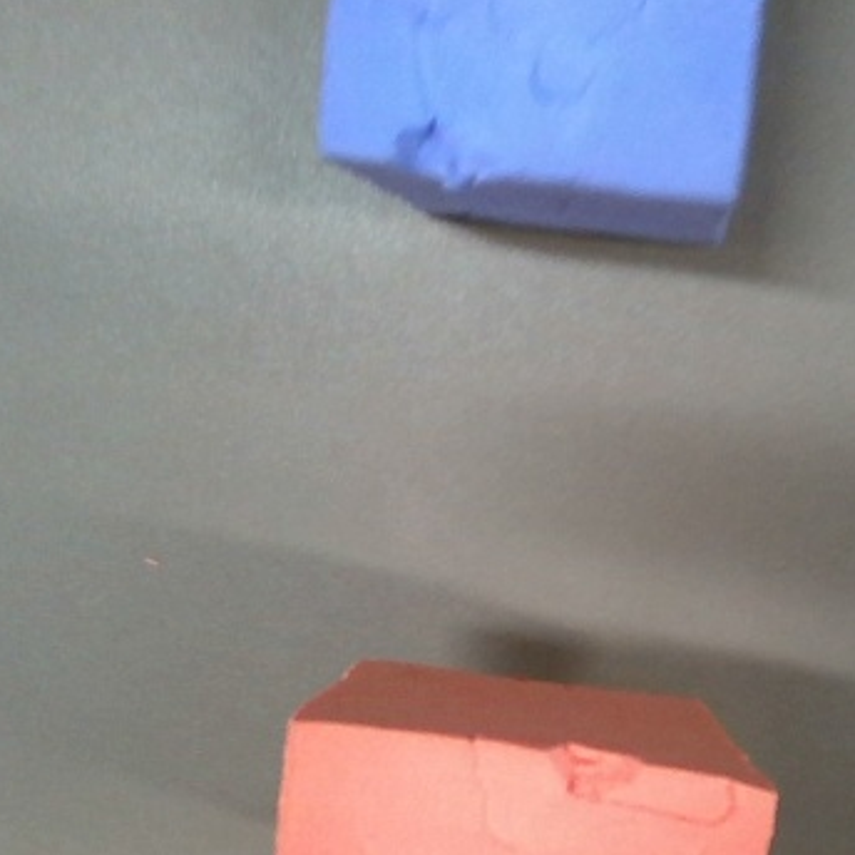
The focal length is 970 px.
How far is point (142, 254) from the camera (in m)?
0.201
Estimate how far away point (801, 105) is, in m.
0.183
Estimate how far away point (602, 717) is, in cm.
13.5
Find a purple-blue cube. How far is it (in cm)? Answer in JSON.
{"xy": [562, 88], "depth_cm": 13.5}
